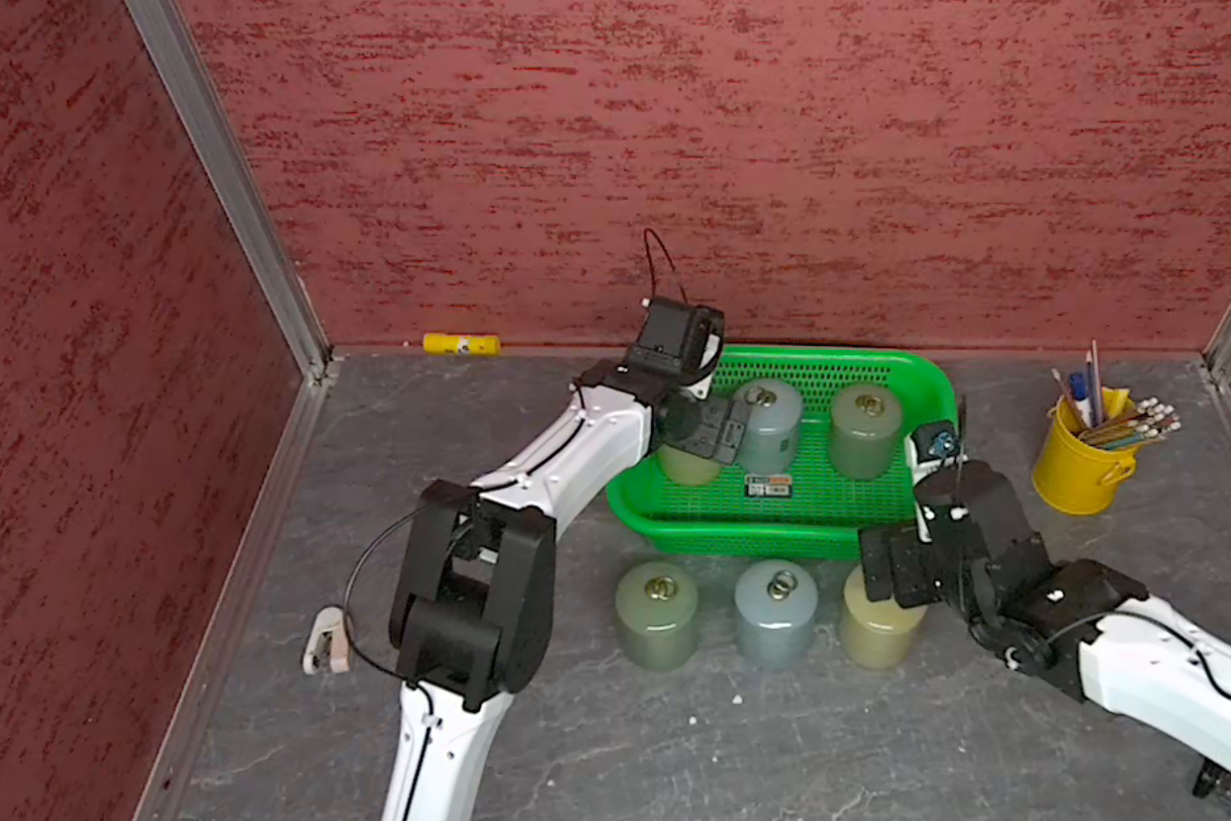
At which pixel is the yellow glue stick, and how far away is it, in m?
(468, 344), 1.246 m
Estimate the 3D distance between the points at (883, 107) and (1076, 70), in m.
0.195
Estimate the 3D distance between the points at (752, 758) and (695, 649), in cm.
12.2
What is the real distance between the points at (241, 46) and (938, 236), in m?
0.770
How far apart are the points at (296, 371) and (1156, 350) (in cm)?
113.8
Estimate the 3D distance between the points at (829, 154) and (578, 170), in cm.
27.8
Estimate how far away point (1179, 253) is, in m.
1.153
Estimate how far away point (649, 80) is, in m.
0.967
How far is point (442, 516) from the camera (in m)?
0.621
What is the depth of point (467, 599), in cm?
63.4
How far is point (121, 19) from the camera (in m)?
0.887
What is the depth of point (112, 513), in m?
0.867
